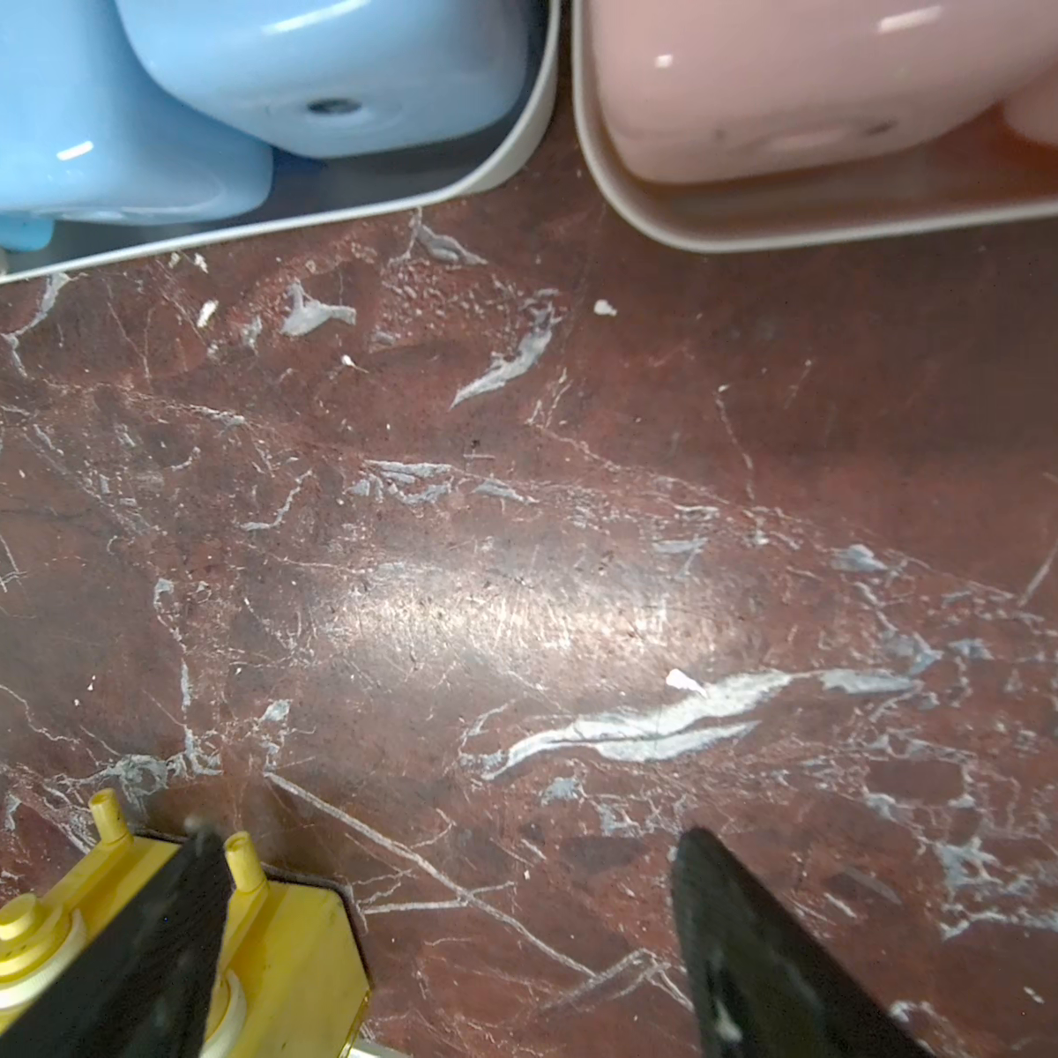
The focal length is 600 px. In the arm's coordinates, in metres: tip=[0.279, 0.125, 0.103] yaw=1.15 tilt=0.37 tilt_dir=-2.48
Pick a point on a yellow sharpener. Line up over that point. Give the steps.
Yellow sharpener: at (293, 989)
Going straight down, the gripper lands at: (551, 609)
Offset right in the picture ≈ -0.082 m
Offset up in the picture ≈ -0.145 m
Picture right, in the arm's axes = (cos(yaw), sin(yaw)) = (cos(1.15), sin(1.15)) = (0.408, 0.913)
Picture up, in the arm's axes = (-sin(yaw), cos(yaw)) = (-0.913, 0.408)
Move = offset right · picture right + offset up · picture up = -0.082 · (0.408, 0.913) + (-0.145) · (-0.913, 0.408) = (0.099, -0.134) m
New position = tip + move = (0.279, 0.125) + (0.099, -0.134) = (0.378, -0.009) m
Distance to move = √(0.099² + (-0.134)²) = 0.167 m
Lined up before moving (within 0.02 m)? 0.167 ≥ 0.02, so no
